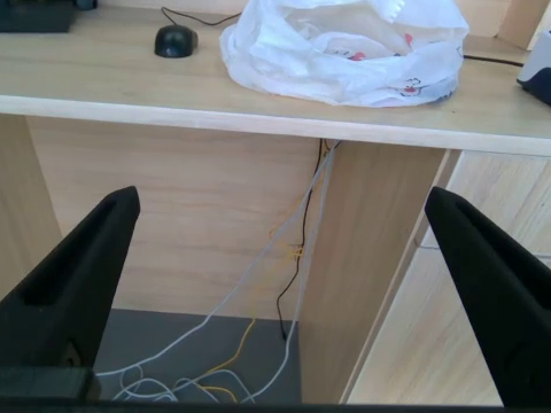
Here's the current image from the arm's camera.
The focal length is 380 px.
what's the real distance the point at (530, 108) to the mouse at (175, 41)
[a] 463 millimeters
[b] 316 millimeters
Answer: a
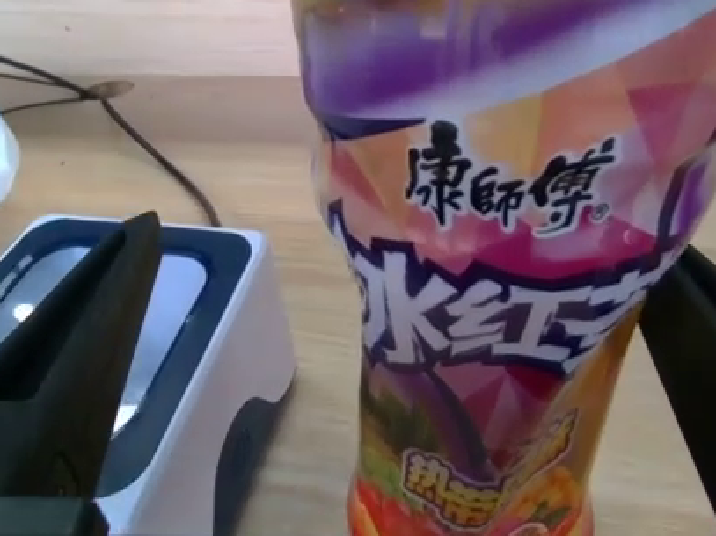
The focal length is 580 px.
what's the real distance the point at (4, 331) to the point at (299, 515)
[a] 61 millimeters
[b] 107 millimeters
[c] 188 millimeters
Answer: b
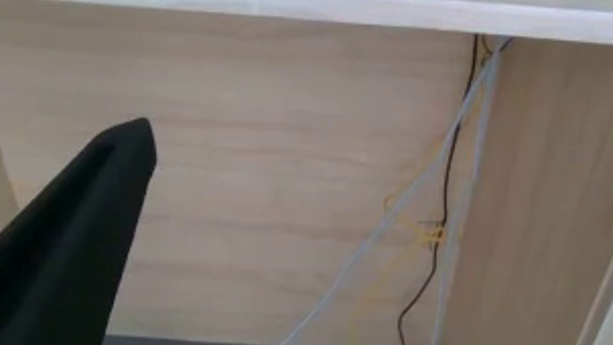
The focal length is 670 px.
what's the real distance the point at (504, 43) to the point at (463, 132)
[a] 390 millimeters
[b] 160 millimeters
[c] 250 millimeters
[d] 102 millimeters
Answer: b
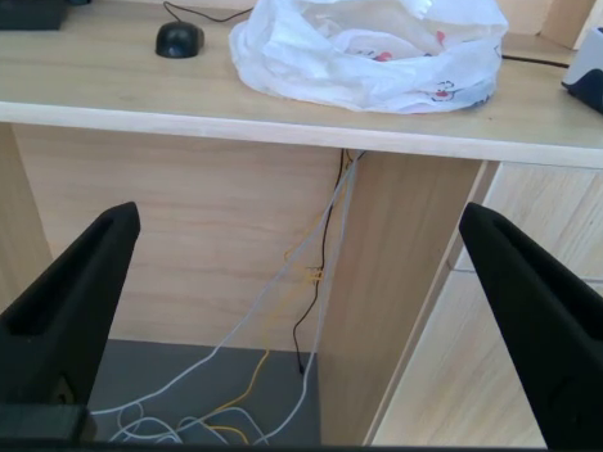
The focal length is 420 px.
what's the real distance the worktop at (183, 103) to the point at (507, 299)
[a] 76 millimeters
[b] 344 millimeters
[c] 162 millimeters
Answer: b
